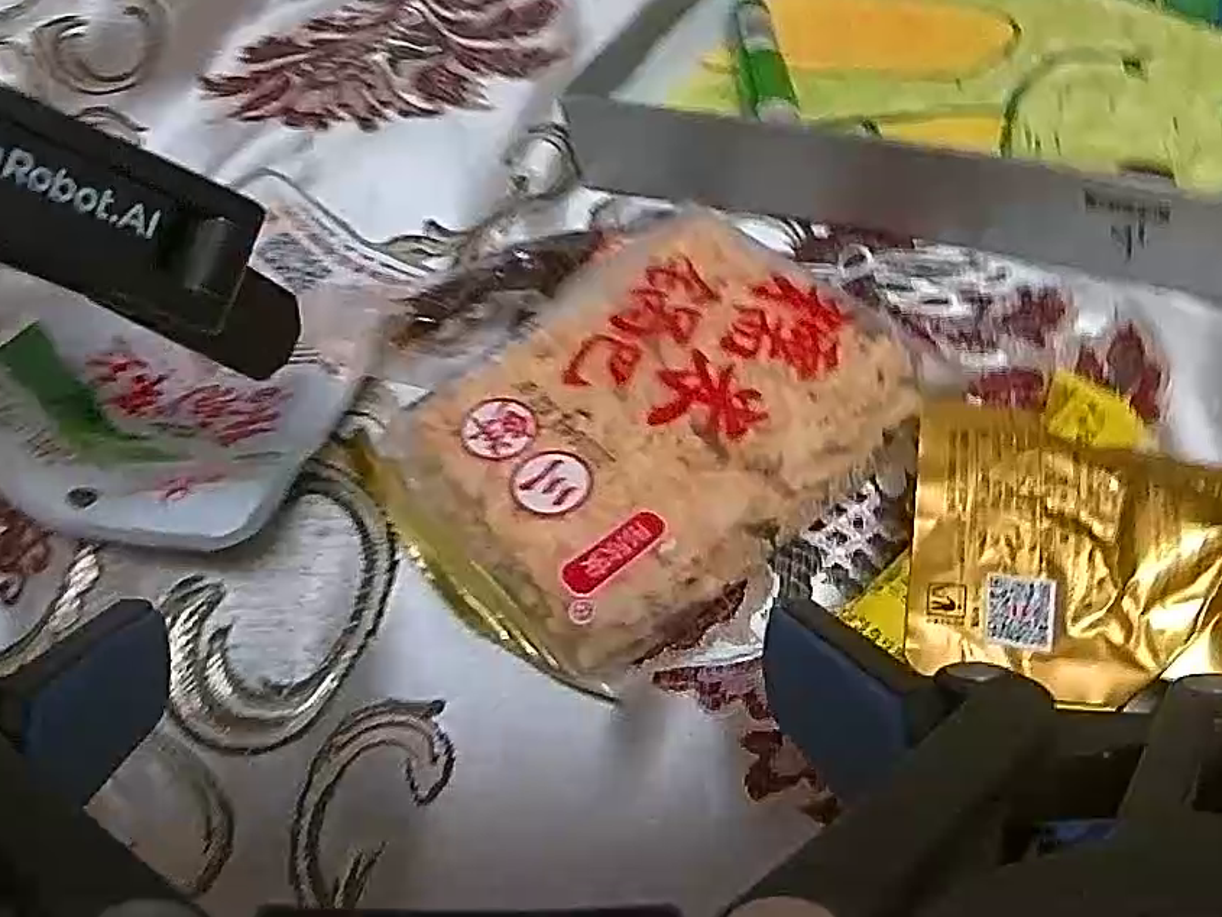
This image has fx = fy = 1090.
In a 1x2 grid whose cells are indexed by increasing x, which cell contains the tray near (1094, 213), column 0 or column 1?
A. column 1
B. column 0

A

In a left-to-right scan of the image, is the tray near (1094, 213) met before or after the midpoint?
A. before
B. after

B

